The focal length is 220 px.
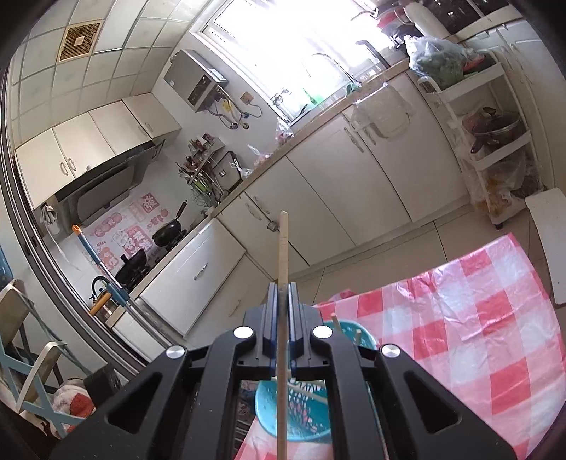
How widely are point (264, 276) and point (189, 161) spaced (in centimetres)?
126.4

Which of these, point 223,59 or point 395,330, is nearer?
point 395,330

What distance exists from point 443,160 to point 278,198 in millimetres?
910

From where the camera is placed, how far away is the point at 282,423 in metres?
0.08

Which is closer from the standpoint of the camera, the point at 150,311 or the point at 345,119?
the point at 345,119

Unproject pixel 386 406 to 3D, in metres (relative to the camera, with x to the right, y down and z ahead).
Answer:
(0.033, 0.054, 0.048)

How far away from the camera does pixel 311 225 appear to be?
1.27 m

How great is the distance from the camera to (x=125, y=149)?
126.0cm

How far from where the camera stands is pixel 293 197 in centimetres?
119.9

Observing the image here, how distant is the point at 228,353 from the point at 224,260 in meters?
1.40

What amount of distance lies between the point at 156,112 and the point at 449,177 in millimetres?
2338

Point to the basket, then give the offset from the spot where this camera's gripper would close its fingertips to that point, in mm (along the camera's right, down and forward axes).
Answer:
(301,418), offset (20, 172, 57)

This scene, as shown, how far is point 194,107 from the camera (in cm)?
142.2

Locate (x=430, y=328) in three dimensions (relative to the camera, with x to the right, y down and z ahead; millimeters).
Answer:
(219, 136, 247)

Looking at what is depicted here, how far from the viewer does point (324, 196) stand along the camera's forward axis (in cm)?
112.4

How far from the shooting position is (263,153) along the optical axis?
4.737 ft

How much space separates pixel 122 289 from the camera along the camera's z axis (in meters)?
0.51

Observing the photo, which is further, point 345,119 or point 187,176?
point 187,176
